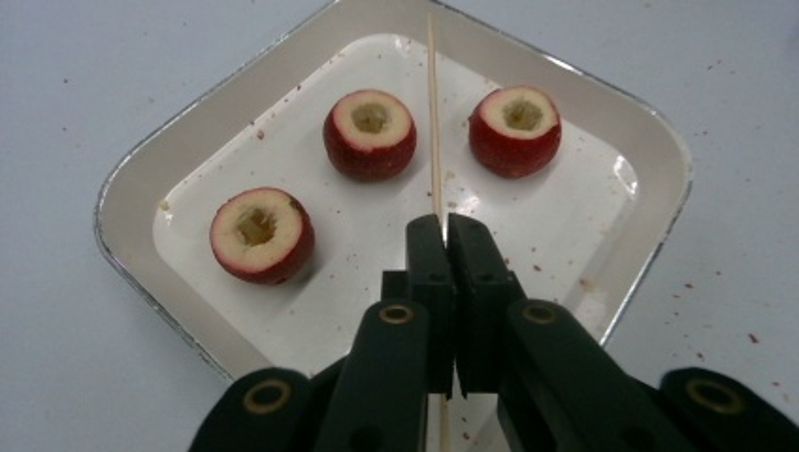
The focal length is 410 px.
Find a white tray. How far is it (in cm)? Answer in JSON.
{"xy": [577, 219], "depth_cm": 13.9}
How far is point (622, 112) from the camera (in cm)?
14.5
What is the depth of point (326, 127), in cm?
13.3
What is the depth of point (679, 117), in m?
0.162
